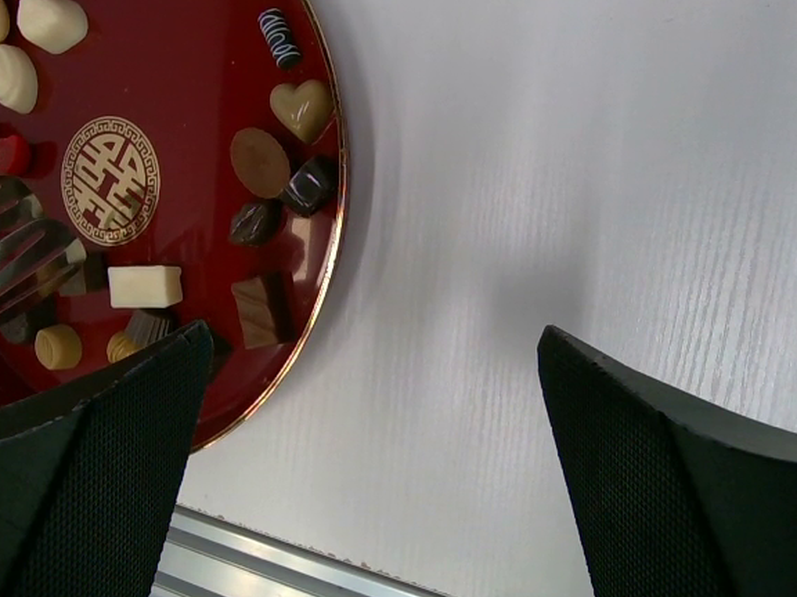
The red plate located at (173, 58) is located 20.6 centimetres from the end effector's fingertips.
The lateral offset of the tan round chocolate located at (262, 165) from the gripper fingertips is 5.2 centimetres to the left.
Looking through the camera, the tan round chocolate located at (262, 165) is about 24.3 centimetres away.
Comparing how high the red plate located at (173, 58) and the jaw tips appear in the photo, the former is higher.
